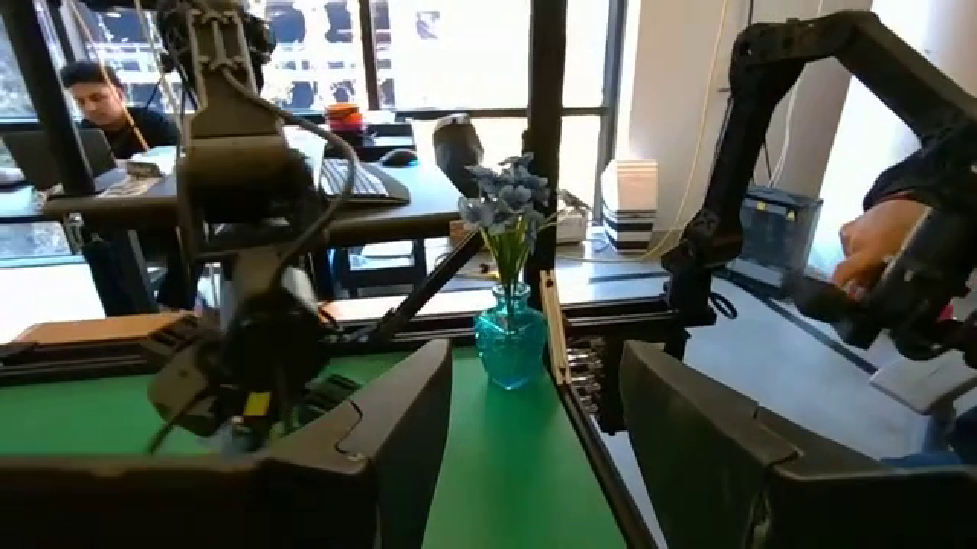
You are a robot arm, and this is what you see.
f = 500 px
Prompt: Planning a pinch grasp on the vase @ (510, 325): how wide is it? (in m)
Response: 0.08 m or so.

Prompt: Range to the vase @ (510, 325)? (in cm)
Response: Maybe 58 cm.

